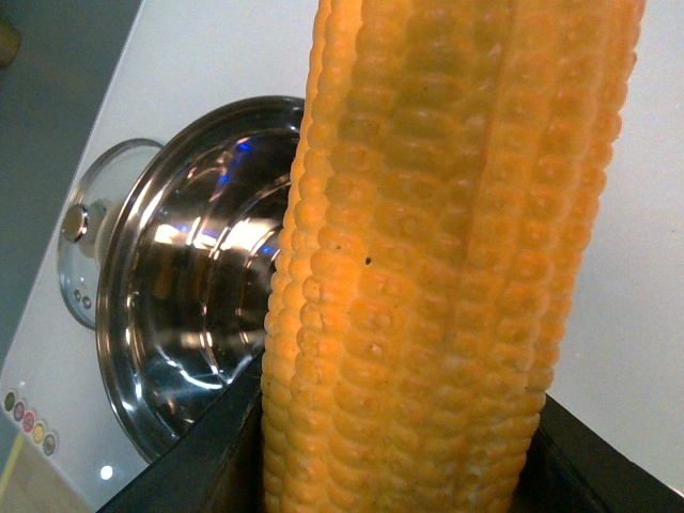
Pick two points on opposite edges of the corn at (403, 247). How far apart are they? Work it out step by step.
True size ≈ 4.6 cm
Edge pixels: (284, 228), (576, 275)
Size in the image = √((576 - 284)² + (275 - 228)²) = 296 px
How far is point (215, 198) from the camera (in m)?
0.343
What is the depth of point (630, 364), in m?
0.278
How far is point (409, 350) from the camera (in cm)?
6.1
